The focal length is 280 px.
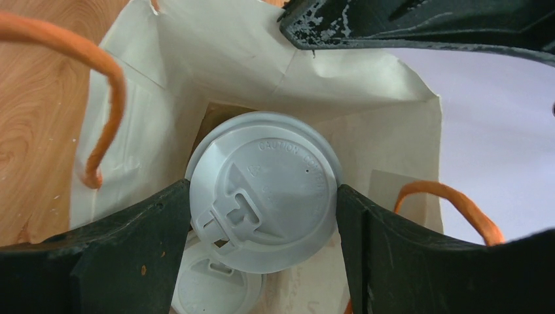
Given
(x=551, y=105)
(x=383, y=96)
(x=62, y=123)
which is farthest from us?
(x=551, y=105)

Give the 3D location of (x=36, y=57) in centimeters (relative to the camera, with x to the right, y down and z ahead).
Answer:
(-17.3, -7.1, 20.2)

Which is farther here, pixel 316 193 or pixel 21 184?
pixel 21 184

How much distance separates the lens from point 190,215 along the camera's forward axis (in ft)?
0.481

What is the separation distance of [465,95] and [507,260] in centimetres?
67.2

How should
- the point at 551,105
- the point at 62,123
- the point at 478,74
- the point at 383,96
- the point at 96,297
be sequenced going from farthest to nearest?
the point at 478,74, the point at 551,105, the point at 62,123, the point at 383,96, the point at 96,297

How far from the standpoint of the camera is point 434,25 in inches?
3.61

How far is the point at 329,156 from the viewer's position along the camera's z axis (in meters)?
0.143

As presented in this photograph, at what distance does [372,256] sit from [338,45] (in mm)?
73

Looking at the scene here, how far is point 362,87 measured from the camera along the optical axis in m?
0.121

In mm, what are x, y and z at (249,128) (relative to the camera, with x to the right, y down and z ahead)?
(-12, -13, 137)

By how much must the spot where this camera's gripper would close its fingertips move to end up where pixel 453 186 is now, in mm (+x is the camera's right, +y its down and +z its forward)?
(353, 43, 392)

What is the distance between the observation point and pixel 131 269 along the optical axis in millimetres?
87

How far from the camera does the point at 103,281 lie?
2.89 inches

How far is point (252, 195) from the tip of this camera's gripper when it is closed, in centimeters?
0.9

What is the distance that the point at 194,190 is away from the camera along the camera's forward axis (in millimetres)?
141

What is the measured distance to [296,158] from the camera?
0.461 feet

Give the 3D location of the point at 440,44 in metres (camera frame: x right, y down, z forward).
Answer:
(0.057, -0.038, 0.095)

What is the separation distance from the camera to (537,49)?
3.55 inches

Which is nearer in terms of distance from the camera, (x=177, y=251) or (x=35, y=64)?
(x=177, y=251)

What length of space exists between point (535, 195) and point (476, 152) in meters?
0.113

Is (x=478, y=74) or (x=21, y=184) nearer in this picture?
(x=21, y=184)

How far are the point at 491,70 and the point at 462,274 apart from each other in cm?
70.5

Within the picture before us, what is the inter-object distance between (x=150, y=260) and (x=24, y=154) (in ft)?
0.593

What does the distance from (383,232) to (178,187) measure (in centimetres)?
9.4

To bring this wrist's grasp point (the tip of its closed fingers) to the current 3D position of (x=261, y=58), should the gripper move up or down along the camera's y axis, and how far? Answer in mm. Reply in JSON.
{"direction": "up", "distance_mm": 58}

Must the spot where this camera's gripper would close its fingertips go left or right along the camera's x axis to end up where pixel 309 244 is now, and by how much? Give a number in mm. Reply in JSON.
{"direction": "right", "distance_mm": 24}
